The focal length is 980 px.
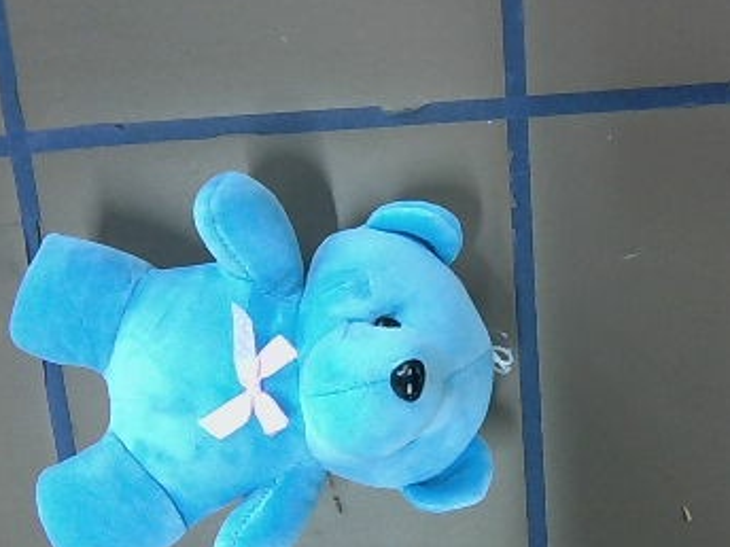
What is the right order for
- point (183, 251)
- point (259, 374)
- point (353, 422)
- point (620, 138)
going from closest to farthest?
point (353, 422) < point (259, 374) < point (620, 138) < point (183, 251)

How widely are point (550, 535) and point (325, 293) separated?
172mm

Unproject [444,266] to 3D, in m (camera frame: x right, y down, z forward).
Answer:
(0.036, -0.003, 0.442)

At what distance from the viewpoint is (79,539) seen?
42.3 cm

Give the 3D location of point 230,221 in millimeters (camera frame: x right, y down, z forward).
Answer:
(-55, -21, 412)

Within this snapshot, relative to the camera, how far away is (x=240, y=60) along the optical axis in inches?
18.53

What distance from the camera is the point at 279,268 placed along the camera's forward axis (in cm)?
42.7

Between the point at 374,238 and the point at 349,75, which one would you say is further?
the point at 349,75

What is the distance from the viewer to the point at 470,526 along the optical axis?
480 millimetres

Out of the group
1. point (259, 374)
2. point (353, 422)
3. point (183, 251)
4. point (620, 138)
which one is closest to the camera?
point (353, 422)

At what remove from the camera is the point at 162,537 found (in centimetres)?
43.3

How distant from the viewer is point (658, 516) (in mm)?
469

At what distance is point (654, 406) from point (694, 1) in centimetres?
18.9

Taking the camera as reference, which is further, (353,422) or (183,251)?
(183,251)

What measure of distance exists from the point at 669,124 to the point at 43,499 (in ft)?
1.063

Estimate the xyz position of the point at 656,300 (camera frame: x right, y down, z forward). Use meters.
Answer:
(0.139, 0.012, 0.459)

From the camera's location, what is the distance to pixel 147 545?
1.415ft

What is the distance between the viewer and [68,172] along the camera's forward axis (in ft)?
1.595

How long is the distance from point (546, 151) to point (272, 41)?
0.136 metres

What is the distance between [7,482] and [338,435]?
0.206 metres

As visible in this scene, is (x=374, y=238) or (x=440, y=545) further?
(x=440, y=545)

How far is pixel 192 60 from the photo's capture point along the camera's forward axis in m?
0.474

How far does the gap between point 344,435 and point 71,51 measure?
0.227 m
